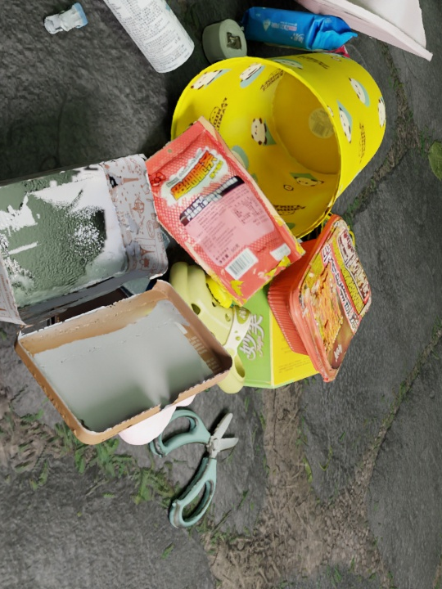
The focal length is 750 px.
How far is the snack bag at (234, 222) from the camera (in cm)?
89.7
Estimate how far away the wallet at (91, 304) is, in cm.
82.3
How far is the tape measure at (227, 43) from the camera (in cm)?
102.7
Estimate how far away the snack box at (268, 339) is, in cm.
108.8
